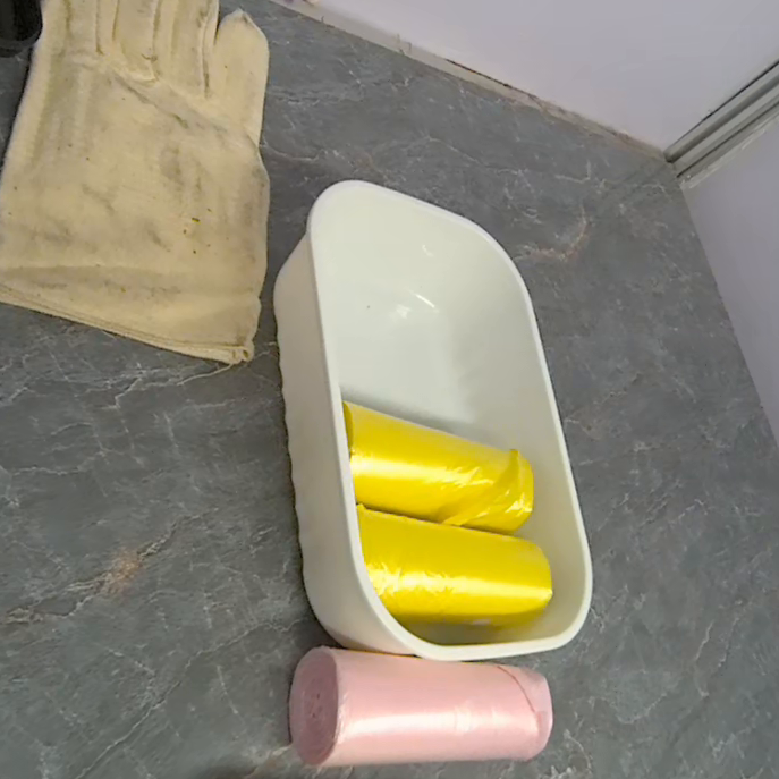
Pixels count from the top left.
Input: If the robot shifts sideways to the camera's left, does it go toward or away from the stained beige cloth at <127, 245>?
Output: toward
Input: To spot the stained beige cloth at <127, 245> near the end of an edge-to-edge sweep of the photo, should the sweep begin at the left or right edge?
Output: right
